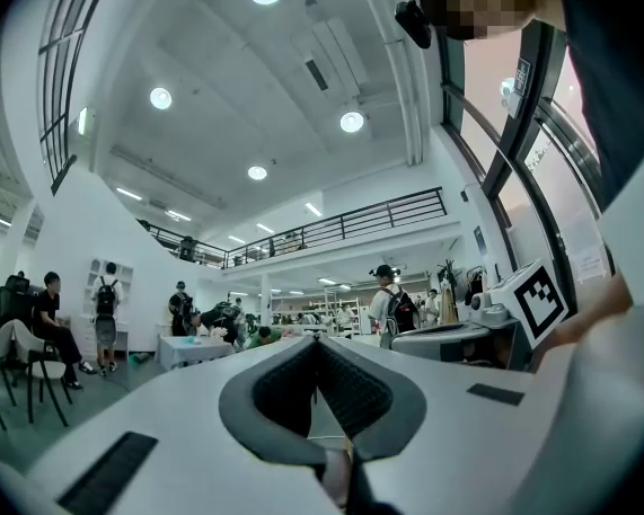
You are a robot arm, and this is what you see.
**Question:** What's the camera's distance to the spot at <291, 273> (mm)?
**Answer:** approximately 6058 mm

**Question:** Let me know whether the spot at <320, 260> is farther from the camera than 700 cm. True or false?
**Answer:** false

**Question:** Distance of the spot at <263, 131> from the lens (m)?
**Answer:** approximately 4.43 m

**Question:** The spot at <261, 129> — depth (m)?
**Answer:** approximately 4.35 m

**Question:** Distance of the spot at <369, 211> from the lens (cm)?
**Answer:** approximately 476 cm

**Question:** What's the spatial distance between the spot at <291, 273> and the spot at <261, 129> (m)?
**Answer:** approximately 4.97 m

